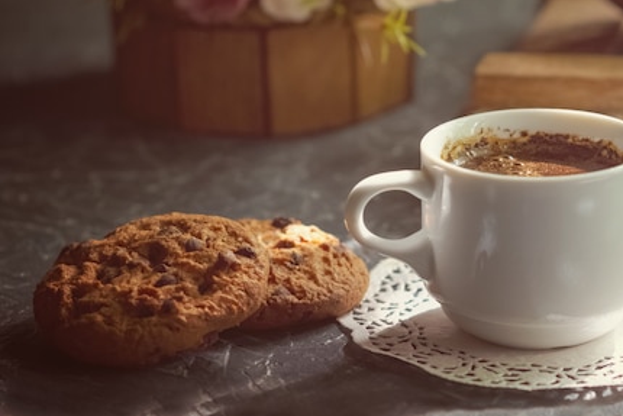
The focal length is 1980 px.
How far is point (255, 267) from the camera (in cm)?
57.8
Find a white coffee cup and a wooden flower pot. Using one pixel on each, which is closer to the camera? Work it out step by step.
White coffee cup: pixel (523, 234), depth: about 56.0 cm
Wooden flower pot: pixel (261, 77), depth: about 76.2 cm
Comparison: 56.0 < 76.2
Answer: white coffee cup
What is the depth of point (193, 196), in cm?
70.8
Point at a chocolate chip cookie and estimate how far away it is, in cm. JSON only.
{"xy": [152, 289], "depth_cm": 56.8}
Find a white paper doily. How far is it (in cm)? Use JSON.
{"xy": [583, 365], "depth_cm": 56.8}
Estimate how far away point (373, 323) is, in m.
0.595
